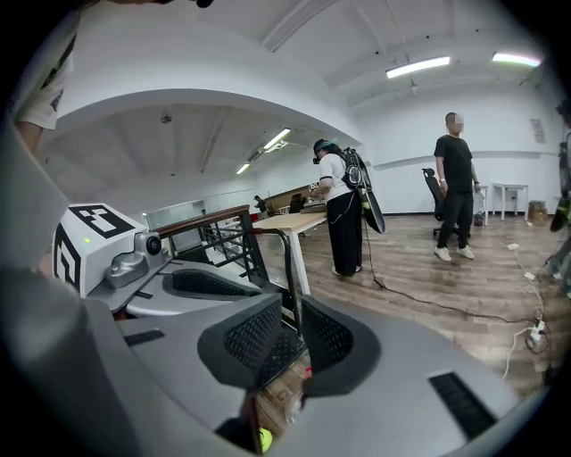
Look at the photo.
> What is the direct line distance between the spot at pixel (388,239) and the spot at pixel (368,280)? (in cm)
approximately 124.9 centimetres
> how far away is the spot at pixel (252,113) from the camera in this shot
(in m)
approximately 2.843 metres
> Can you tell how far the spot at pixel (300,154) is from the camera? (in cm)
approximately 492.8 centimetres
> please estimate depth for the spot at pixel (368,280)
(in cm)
approximately 127.1 centimetres
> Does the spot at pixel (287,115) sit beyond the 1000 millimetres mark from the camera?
yes
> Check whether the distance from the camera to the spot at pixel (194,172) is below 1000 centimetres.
yes
